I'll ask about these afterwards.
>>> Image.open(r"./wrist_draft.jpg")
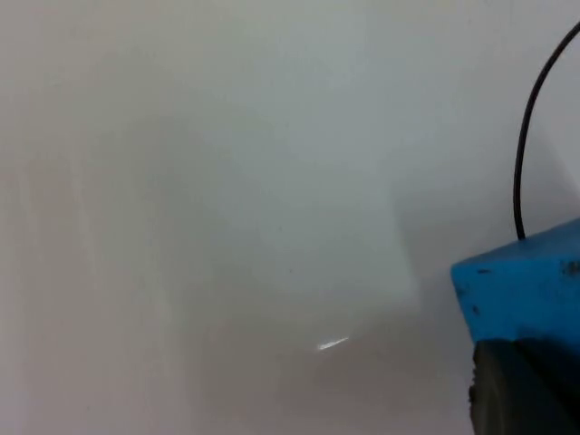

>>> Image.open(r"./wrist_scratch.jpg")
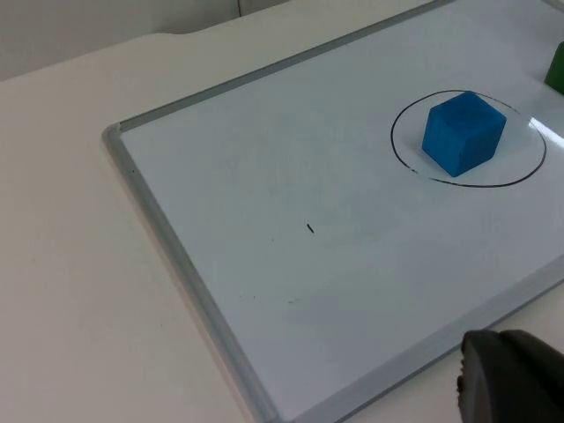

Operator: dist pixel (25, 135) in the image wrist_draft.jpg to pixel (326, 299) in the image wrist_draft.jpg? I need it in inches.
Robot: 3.3 inches
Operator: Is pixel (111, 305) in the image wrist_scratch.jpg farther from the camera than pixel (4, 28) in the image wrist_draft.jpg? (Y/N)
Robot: Y
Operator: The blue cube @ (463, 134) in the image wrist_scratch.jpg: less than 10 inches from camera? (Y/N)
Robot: N
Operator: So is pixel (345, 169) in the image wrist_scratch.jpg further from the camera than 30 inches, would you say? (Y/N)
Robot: N
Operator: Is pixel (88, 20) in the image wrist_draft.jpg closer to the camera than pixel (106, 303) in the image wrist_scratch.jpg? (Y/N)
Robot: Y
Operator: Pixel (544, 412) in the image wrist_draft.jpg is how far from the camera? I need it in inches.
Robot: 3.4 inches
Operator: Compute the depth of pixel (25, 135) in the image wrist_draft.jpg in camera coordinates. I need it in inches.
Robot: 5.3 inches
